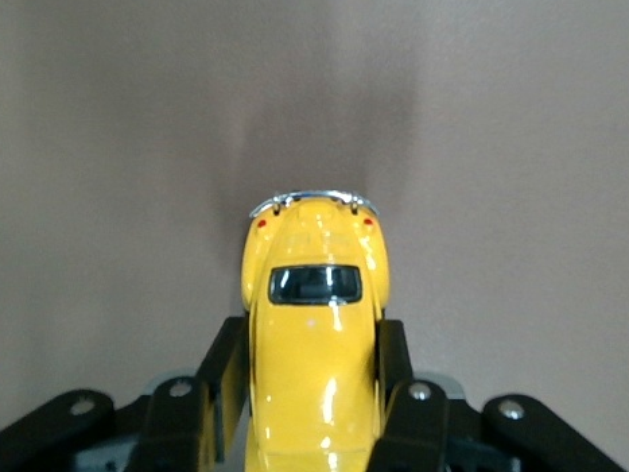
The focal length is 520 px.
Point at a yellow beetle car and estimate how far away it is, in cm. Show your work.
Location: (315, 264)
Edges: (249, 335), (375, 335)
Size in pixels = 375 - 249 = 126 px
True size ≈ 3.6 cm
Distance = focal length × true size / size in pixels = 520 × 3.6 / 126 = 14.9 cm
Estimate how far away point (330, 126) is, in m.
0.196
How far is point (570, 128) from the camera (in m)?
0.202
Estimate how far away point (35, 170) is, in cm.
19.1
